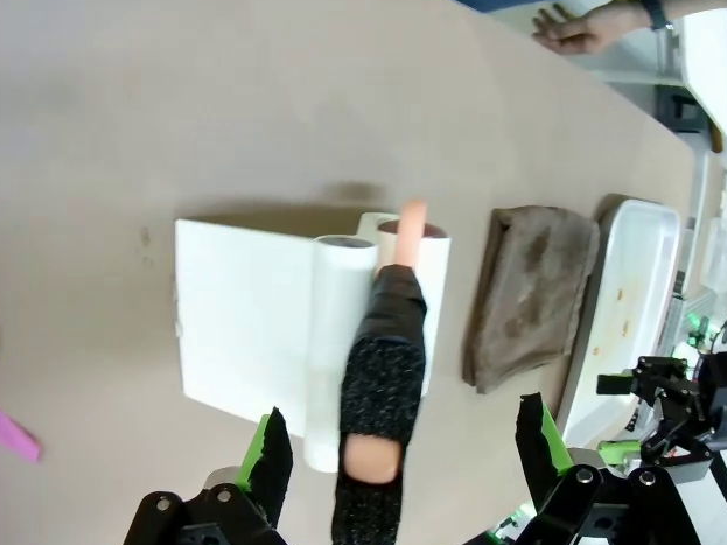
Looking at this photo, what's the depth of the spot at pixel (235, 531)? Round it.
3 inches.
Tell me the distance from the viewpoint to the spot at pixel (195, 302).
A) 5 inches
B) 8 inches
B
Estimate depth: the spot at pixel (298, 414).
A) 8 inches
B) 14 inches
A
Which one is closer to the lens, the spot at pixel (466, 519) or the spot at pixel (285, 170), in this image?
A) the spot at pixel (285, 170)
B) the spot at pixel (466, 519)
A
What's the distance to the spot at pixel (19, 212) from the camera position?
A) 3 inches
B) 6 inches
B
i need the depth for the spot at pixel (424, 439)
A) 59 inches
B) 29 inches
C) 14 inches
C
